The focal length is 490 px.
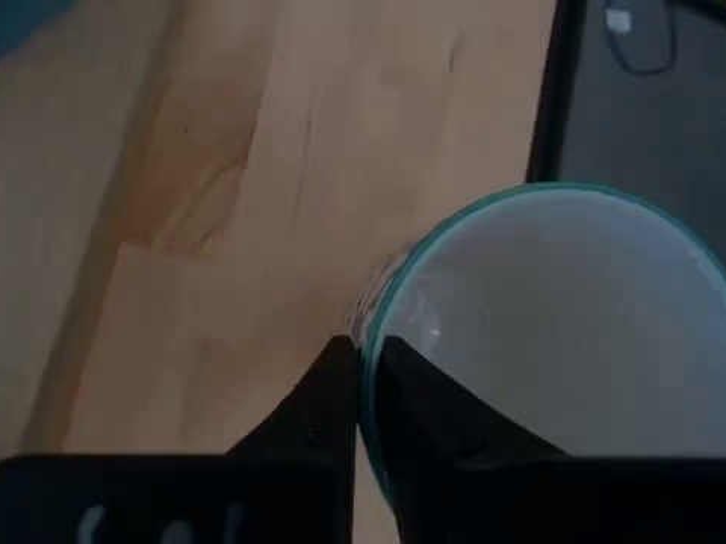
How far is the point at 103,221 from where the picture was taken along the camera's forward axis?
22.0 centimetres

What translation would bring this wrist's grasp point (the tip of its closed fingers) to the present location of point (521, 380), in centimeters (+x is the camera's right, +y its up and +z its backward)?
(4.7, -1.3, -4.4)

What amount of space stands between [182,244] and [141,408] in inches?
3.13

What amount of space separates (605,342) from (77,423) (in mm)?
213

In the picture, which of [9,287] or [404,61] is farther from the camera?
[404,61]

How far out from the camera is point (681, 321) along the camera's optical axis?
0.405 ft

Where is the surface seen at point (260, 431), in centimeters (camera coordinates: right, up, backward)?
(-1.4, -2.1, -6.3)

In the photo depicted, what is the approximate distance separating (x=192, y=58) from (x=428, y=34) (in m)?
0.130

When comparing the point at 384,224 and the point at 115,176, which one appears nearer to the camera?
the point at 115,176

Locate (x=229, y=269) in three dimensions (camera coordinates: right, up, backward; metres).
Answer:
(-0.066, 0.001, -0.236)

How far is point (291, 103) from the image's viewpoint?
9.89 inches

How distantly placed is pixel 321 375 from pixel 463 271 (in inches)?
3.33

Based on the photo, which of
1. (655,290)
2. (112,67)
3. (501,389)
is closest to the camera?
(655,290)

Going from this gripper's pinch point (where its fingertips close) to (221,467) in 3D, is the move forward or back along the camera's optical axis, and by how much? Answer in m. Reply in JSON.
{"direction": "back", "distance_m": 0.076}

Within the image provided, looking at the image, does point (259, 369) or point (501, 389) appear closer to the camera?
point (501, 389)

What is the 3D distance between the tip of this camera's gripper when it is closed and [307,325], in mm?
139

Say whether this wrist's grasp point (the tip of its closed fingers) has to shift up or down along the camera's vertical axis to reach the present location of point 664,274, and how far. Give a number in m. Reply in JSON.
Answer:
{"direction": "up", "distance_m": 0.019}

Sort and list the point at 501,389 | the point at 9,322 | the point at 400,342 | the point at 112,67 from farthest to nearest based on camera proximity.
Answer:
the point at 112,67, the point at 9,322, the point at 501,389, the point at 400,342

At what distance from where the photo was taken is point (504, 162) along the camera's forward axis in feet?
0.937

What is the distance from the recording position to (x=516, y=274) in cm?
14.8

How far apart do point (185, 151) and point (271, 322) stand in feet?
0.308

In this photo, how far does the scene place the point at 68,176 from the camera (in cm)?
21.6

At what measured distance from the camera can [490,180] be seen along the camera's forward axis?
28.2cm

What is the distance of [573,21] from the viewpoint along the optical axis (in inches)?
12.02

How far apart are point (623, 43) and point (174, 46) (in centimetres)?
149.2

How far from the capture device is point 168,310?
225 millimetres

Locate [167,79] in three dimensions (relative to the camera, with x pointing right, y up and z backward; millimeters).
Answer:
(-96, 95, -233)
